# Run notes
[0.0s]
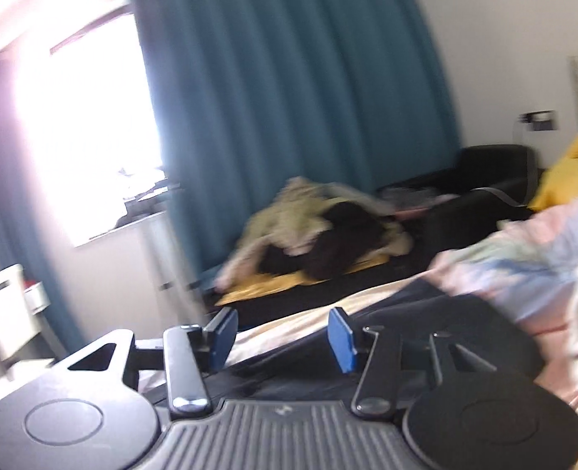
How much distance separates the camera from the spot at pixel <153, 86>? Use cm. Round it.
It's roughly 135 cm from the lens.
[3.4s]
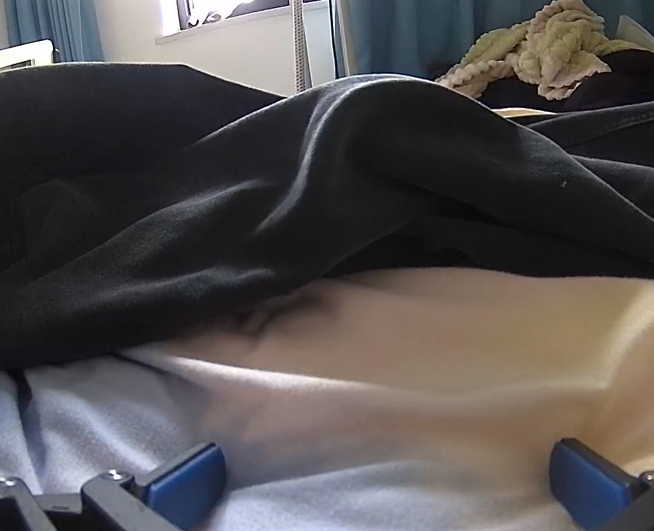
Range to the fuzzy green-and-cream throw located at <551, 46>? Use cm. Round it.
Depth: 99 cm.
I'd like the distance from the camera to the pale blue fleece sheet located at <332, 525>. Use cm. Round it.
Roughly 12 cm.
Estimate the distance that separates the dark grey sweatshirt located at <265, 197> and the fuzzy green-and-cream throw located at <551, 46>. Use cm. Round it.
They're about 105 cm apart.
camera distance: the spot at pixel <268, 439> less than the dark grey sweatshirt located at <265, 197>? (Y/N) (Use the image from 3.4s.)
Y.
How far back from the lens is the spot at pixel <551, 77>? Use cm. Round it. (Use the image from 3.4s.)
I'd say 97 cm.
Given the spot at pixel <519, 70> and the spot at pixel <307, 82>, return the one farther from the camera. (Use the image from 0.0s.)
Looks like the spot at pixel <307, 82>.
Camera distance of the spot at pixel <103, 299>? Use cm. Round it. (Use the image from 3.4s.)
The camera is 19 cm from the spot at pixel <103, 299>.
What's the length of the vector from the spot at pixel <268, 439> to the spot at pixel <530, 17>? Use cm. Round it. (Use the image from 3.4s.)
148 cm
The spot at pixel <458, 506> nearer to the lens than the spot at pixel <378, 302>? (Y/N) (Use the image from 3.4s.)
Y.
